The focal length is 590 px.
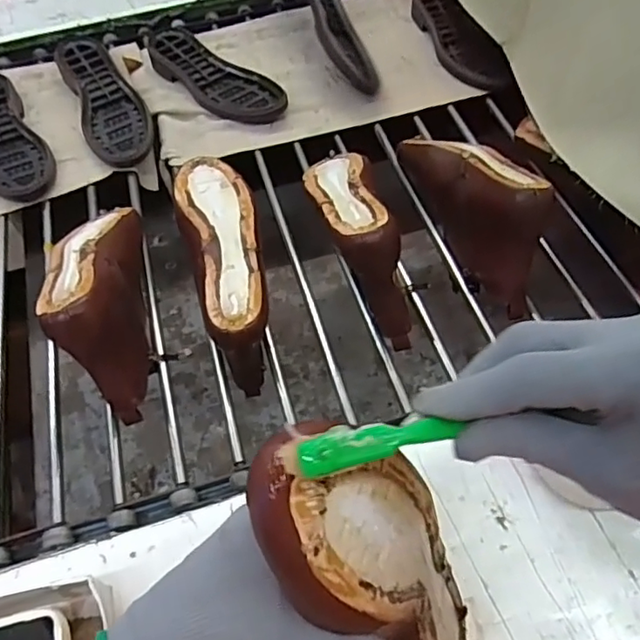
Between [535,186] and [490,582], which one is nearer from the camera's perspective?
[490,582]

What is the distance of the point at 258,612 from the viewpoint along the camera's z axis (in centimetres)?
28.1

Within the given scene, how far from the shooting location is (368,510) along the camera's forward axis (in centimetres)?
27.4

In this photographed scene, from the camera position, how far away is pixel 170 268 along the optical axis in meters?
0.925

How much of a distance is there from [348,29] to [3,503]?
2.588ft

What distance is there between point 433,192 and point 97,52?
1.915 feet

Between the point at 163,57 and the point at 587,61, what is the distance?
61.4cm

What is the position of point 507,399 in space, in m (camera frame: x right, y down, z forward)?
(0.072, 0.031, 0.228)

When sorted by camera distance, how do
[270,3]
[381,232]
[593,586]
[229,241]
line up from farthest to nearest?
[270,3]
[229,241]
[381,232]
[593,586]

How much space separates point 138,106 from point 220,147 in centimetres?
14.3

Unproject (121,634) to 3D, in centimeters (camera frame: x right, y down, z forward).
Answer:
(-9.5, 15.0, 28.2)

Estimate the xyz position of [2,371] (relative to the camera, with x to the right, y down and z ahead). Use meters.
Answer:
(-0.350, 0.057, 0.650)

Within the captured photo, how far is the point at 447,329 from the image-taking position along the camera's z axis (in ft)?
2.642

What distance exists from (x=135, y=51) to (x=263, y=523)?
93.4 cm

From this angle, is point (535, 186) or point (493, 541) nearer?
point (493, 541)

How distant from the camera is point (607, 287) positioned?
2.257 ft

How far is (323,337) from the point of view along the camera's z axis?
648 millimetres

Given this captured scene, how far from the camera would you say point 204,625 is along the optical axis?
27.7 cm

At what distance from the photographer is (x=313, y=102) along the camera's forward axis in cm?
88.2

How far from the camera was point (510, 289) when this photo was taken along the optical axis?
2.071 ft

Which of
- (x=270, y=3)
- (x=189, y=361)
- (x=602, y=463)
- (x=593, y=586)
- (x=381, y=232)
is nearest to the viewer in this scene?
(x=602, y=463)

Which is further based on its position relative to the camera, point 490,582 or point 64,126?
point 64,126

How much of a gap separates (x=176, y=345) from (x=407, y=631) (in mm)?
593
